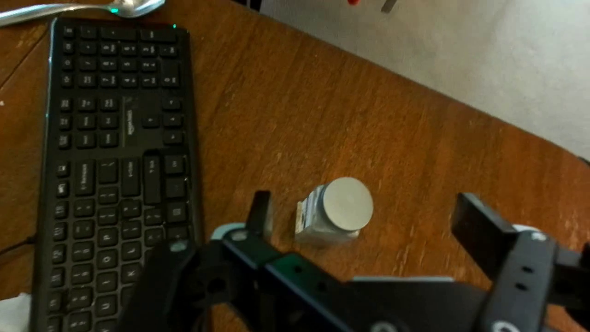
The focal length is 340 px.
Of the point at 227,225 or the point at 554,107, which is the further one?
the point at 554,107

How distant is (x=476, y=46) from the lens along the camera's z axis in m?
1.536

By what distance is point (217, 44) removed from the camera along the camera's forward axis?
1.331 ft

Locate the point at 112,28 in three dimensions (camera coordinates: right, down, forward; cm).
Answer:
(-19.7, -14.7, 35.9)

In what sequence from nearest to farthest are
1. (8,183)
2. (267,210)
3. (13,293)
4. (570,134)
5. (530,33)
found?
(267,210) < (13,293) < (8,183) < (570,134) < (530,33)

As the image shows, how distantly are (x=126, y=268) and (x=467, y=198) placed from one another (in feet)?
0.902

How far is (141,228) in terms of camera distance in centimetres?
30.7

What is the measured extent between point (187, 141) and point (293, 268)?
0.286m

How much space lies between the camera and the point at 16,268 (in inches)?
11.56

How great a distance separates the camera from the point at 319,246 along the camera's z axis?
0.354 metres

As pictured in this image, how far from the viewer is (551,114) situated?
150.7 cm

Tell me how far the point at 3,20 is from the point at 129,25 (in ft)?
0.409

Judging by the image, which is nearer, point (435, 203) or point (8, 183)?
point (8, 183)

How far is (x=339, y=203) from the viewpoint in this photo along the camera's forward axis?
0.260 m

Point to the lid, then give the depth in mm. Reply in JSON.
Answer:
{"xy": [348, 204], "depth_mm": 262}

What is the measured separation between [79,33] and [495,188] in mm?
506

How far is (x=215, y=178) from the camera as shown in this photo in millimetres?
355

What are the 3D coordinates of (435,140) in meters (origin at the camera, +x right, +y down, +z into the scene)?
(0.173, -0.034, 0.426)
